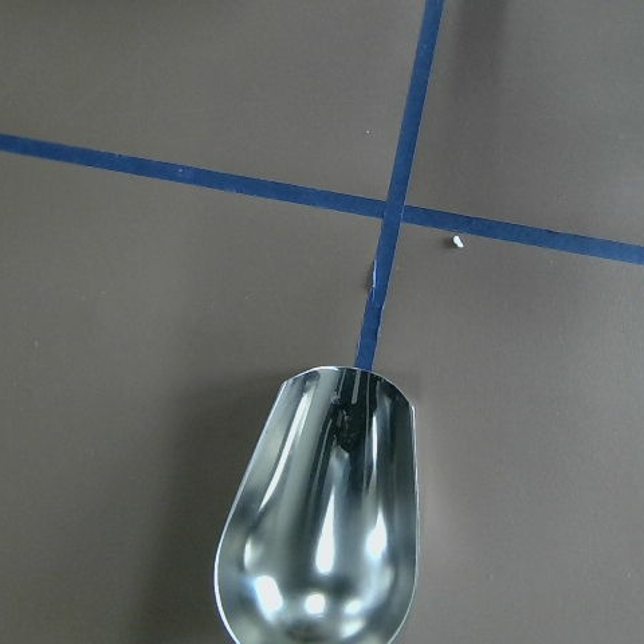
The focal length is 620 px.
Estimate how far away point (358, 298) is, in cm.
34.4
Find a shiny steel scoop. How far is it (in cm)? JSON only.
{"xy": [318, 549], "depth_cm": 31.3}
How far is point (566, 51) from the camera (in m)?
0.345
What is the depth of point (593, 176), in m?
0.341
